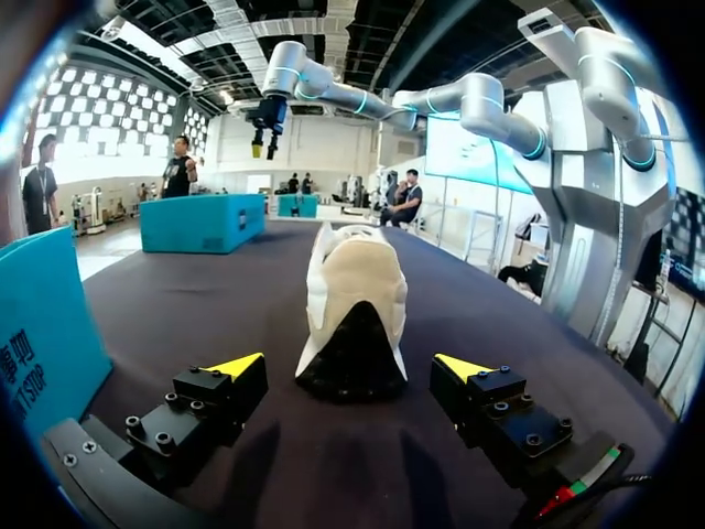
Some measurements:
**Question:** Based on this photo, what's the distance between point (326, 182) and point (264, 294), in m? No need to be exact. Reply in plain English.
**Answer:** Between point (326, 182) and point (264, 294), the distance is 6.8 m.

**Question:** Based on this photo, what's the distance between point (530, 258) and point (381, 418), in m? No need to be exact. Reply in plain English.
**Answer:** Between point (530, 258) and point (381, 418), the distance is 3.0 m.

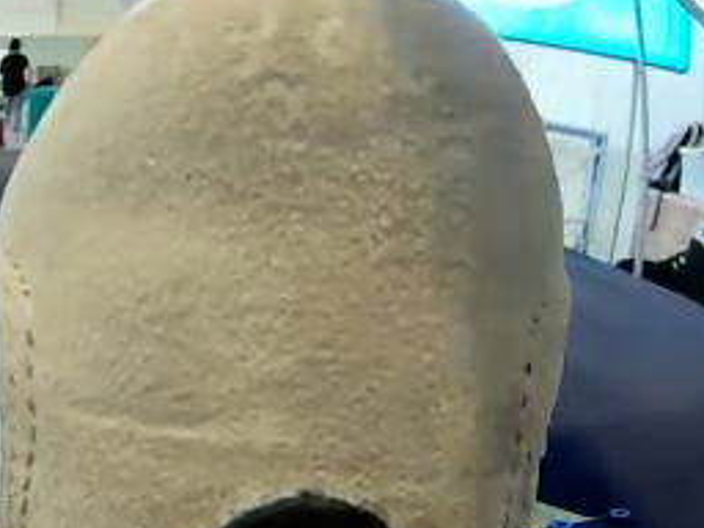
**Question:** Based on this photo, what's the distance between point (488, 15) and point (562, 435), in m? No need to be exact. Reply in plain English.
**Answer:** Between point (488, 15) and point (562, 435), the distance is 1.9 m.

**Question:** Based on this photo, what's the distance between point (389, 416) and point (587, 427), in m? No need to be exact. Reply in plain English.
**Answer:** Between point (389, 416) and point (587, 427), the distance is 0.2 m.

